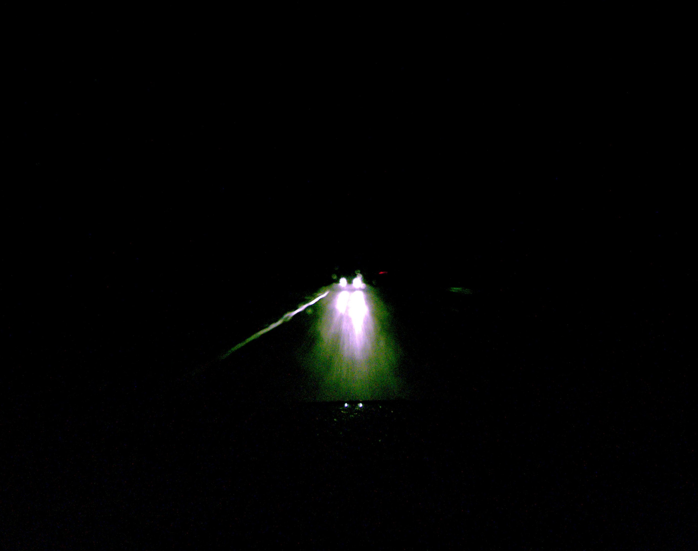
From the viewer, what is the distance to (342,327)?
26.3 ft

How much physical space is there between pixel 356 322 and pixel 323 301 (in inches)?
292

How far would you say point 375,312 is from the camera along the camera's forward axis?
11.0m

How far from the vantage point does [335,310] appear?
11836mm

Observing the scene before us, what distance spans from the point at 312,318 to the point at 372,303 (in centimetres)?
524

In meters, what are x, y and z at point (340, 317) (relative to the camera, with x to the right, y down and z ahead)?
(-0.41, 1.60, 10.00)

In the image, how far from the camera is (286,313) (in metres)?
10.5

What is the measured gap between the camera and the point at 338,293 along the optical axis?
22.9 meters

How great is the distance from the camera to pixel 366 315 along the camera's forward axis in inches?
399

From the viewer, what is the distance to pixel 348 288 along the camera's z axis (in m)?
30.5

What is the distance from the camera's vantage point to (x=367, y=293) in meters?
22.2

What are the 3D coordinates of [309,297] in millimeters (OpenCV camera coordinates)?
(-2877, 1332, 17216)

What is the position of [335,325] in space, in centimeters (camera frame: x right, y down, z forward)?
(-52, 162, 837)

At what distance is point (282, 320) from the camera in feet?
29.6
